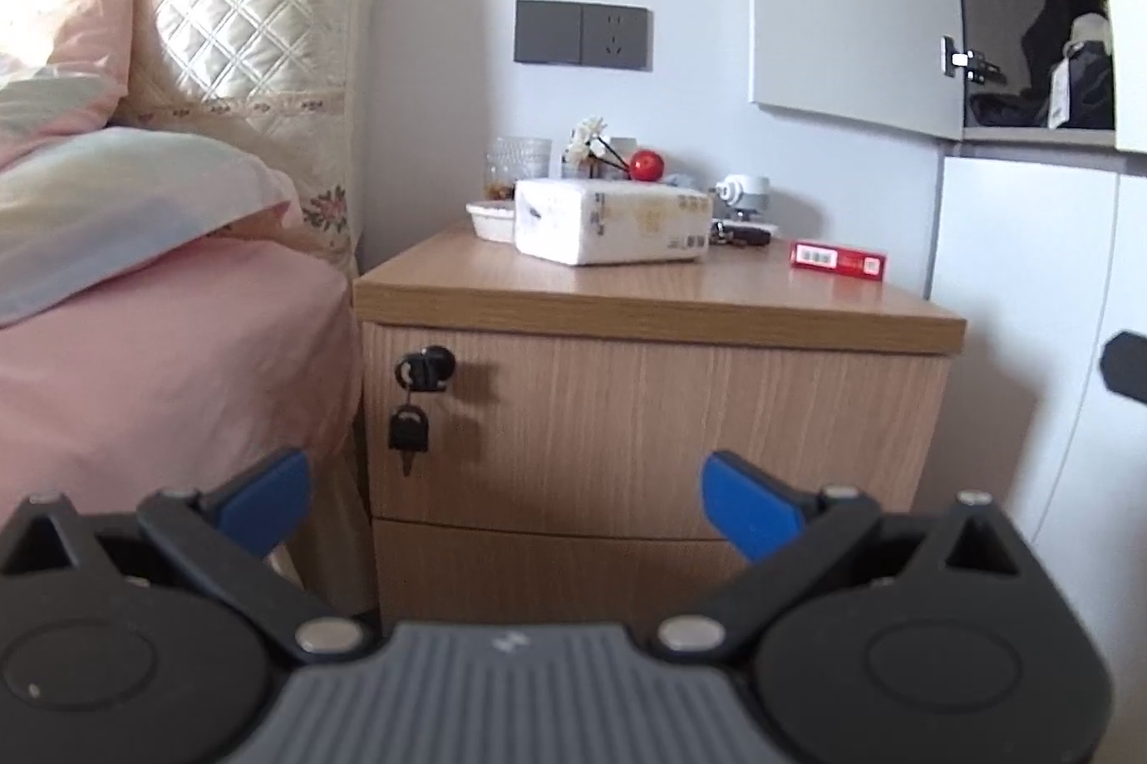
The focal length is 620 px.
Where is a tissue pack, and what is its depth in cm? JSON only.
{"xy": [612, 231], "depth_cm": 42.9}
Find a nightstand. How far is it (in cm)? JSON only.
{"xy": [653, 291], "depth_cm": 35.9}
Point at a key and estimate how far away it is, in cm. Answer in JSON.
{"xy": [408, 428], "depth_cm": 36.1}
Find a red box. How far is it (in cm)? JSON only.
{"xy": [838, 260], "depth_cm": 46.6}
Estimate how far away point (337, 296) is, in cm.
58.9
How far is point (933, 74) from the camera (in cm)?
68.3
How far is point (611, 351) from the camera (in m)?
0.361
